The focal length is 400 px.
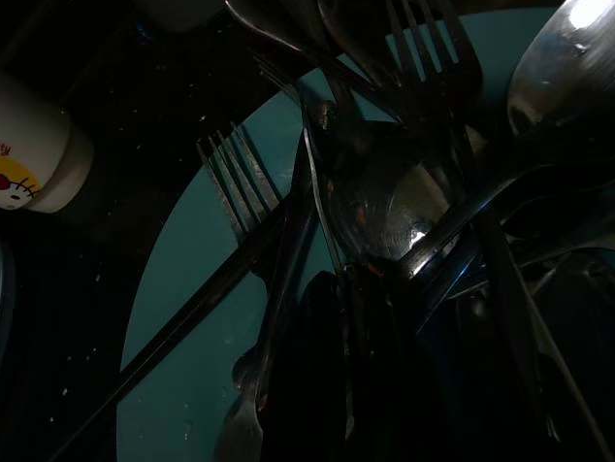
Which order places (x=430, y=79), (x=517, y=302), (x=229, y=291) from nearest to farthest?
(x=517, y=302) < (x=430, y=79) < (x=229, y=291)

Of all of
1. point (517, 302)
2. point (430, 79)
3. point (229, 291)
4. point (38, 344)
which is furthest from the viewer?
point (38, 344)

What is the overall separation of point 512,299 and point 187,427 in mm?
115

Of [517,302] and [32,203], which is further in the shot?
[32,203]

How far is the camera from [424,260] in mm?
98

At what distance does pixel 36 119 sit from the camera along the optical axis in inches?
9.88

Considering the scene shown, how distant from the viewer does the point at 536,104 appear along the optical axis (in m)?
0.104

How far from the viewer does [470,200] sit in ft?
0.320

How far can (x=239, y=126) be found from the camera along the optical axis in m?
0.171

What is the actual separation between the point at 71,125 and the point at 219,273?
0.201 metres

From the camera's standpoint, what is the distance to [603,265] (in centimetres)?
9.3

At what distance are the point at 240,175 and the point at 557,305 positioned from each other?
12.0 cm

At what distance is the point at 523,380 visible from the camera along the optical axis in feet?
0.255

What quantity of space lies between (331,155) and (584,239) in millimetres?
70

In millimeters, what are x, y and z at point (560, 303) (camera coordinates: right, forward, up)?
(61, 95, -18)

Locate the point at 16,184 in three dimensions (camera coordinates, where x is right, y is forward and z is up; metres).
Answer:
(-0.180, 0.245, 0.029)

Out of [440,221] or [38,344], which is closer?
[440,221]

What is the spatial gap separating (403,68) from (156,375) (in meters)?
0.140

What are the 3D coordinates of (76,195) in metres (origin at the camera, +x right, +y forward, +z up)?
(-0.160, 0.273, 0.024)

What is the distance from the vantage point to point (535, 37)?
104 millimetres

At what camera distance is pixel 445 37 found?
0.382 ft

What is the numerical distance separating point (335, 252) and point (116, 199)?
192 mm
